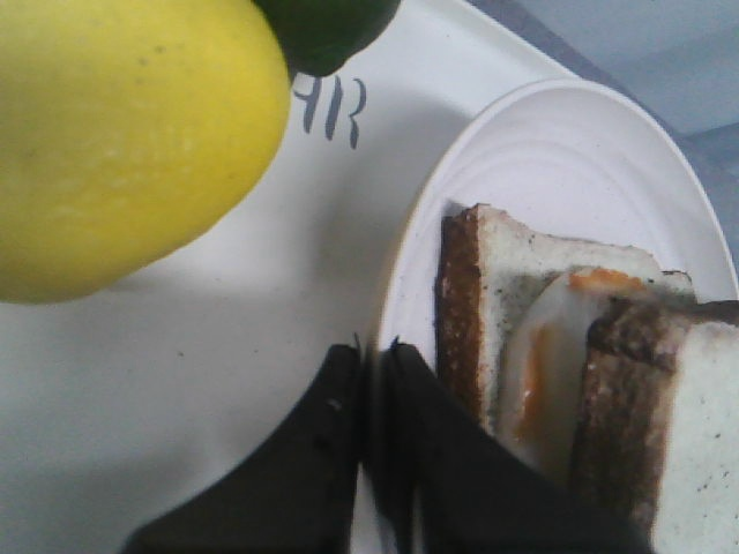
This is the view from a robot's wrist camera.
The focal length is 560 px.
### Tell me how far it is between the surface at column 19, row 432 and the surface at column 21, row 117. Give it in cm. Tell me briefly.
Roughly 7.5 cm in a straight line.

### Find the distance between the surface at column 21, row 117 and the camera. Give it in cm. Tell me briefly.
Close to 9.8 cm.

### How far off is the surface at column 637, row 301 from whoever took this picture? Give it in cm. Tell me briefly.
Approximately 14.7 cm.

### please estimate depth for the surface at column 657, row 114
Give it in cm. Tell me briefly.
Maybe 54.1 cm.

